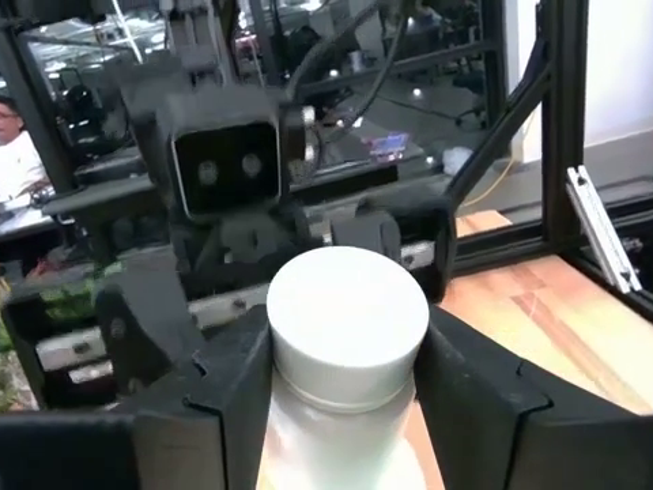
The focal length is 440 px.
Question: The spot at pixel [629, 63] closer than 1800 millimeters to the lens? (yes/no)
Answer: No

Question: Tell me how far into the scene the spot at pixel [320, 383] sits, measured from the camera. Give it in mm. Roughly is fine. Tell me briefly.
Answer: 87 millimeters or so.

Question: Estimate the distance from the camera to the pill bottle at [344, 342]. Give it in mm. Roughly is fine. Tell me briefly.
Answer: Roughly 87 millimeters.

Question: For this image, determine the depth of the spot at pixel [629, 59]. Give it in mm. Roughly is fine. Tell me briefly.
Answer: About 2850 millimeters from the camera.

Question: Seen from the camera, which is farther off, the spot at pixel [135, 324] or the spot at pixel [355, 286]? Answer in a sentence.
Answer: The spot at pixel [135, 324] sits farther back.

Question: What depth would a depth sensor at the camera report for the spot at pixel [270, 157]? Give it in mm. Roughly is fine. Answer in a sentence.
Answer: Its depth is about 188 millimeters.

